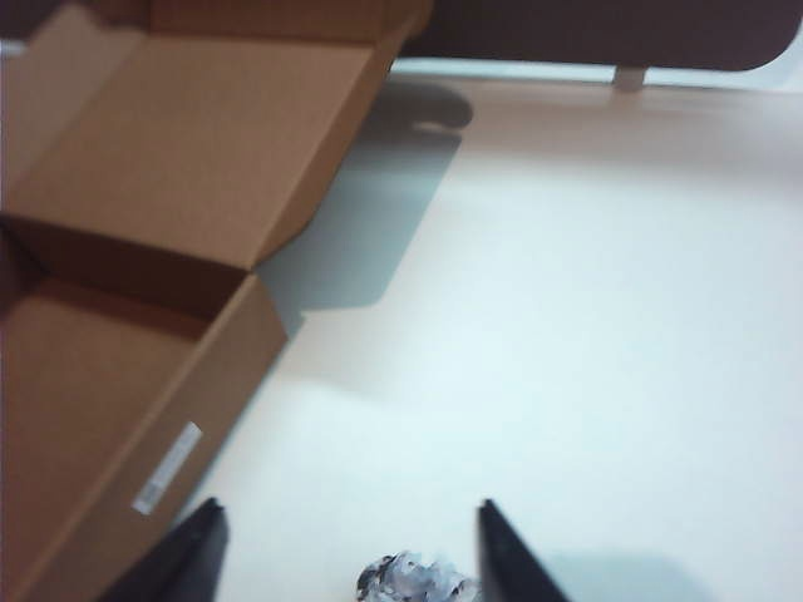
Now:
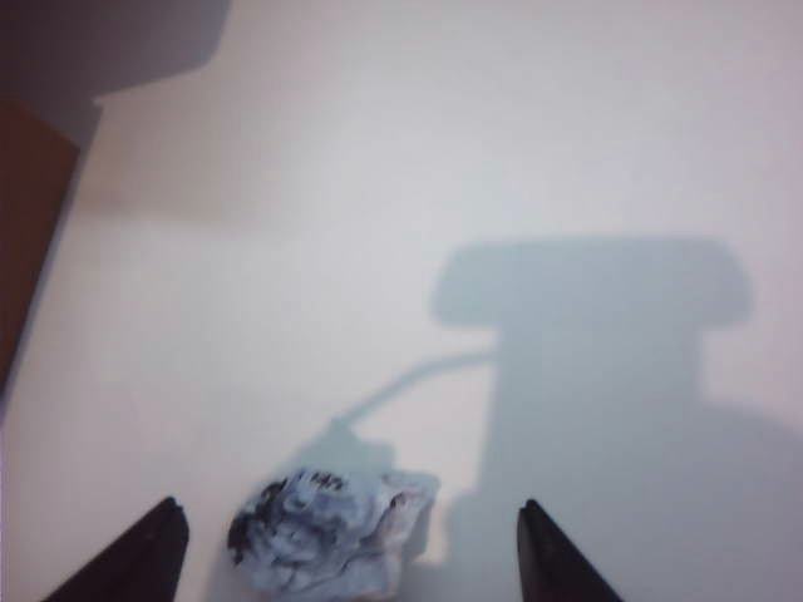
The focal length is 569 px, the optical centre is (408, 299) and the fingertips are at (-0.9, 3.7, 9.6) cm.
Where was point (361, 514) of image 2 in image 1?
[443, 582]
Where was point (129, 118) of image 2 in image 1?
[323, 327]
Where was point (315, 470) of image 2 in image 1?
[409, 559]
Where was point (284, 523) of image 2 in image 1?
[390, 584]
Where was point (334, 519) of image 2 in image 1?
[425, 582]
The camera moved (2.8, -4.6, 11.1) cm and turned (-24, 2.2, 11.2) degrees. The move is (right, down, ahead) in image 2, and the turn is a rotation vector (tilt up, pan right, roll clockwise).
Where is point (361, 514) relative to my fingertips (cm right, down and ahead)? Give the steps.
Same point in image 1: (443, 582)
Lens distortion: small
Corrected for the turn = (443, 582) rotated by (24, -2.2, -11.2) degrees = (445, 316)
Shift in y = 316 - 514 = -198 px
Pixels from centre = 316 - 299 = 17 px
Depth = (focal length * move down - pixels from centre * move ahead) / shift = (569 * (-4.6) - 17 * 11.1) / (-198) = (-2617.4 - 188.7) / (-198) = -2806.1 / (-198) = 14.2 cm
Right of the camera = (x - centre x) * depth / focal length = (361 - 408) * 14.2 / 569 = -1.2 cm
Down from the camera = (y - centre y) * depth / focal length = (514 - 299) * 14.2 / 569 = 5.4 cm
From the fingertips = (right, down, depth) - fingertips = (-1.2, 5.4, 14.2) - (-0.9, 3.7, 9.6) = (-0.3, 1.7, 4.6) cm
Would the fingertips close on that exact spot? no
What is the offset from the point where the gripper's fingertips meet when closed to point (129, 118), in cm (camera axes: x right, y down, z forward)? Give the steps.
Same point in image 1: (323, 327)
Lens distortion: small
Corrected for the turn = (323, 327) rotated by (24, -2.2, -11.2) degrees = (277, 100)
Shift in x = 277 - 129 = 148 px
Pixels from centre = 277 - 408 = -131 px
Depth = (focal length * move right - pixels from centre * move ahead) / shift = (569 * 2.8 - (-131) * 11.1) / 148 = (1593.2 - (-1454.1)) / 148 = 3047.3 / 148 = 20.6 cm
Right of the camera = (x - centre x) * depth / focal length = (129 - 408) * 20.6 / 569 = -10.1 cm
Down from the camera = (y - centre y) * depth / focal length = (118 - 299) * 20.6 / 569 = -6.6 cm
From the fingertips = (right, down, depth) - fingertips = (-10.1, -6.6, 20.6) - (-0.9, 3.7, 9.6) = (-9.2, -10.3, 11.0) cm
Would the fingertips close on that exact spot? no
